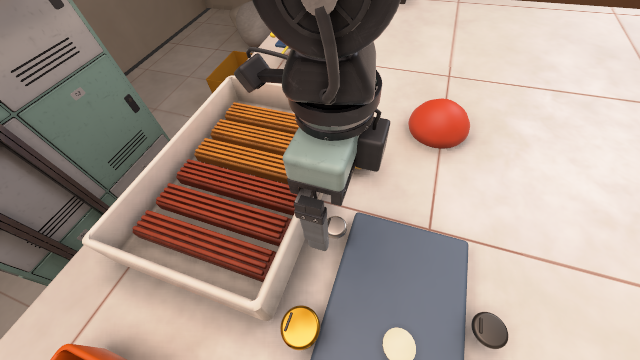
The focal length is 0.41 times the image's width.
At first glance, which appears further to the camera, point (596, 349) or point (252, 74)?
point (596, 349)

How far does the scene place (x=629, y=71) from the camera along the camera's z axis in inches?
23.49

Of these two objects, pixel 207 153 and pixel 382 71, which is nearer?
pixel 207 153

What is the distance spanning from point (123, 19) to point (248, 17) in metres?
0.946

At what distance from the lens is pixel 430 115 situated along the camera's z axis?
484 mm

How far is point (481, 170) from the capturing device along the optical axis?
0.464 m

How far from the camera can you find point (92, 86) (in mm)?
733

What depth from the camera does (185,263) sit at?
38.6 centimetres

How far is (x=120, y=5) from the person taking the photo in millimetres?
2030

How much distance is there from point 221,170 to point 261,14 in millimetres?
346

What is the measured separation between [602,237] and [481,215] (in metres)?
0.157

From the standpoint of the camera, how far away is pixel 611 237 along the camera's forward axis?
38.4 cm

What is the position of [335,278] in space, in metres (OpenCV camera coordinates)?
(0.020, 0.129, 0.358)

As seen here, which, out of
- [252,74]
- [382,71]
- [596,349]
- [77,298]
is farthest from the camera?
[382,71]

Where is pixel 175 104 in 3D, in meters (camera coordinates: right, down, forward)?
(-0.997, -0.521, 1.893)

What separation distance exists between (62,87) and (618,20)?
1.432 metres

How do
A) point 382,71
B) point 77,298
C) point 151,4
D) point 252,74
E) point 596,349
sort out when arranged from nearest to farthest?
point 252,74, point 596,349, point 77,298, point 382,71, point 151,4

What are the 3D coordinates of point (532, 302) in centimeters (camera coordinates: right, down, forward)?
(26.4, 15.2, 34.1)

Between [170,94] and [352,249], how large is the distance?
206.7 cm

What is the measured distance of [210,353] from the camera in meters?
0.329

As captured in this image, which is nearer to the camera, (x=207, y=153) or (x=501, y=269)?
(x=501, y=269)

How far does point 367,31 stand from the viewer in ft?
0.436

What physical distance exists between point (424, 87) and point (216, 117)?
1.462 ft
